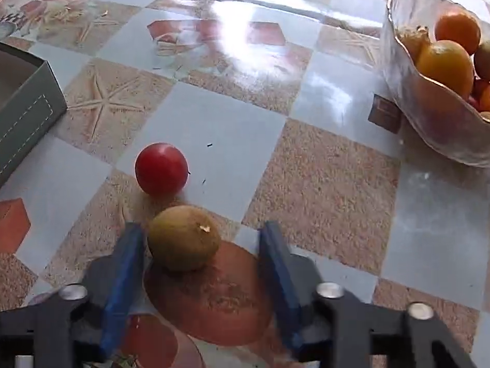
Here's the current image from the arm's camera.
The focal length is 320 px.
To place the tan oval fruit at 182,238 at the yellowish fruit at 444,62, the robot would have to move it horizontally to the right in the image.
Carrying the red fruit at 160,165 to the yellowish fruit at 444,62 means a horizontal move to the right in the frame.
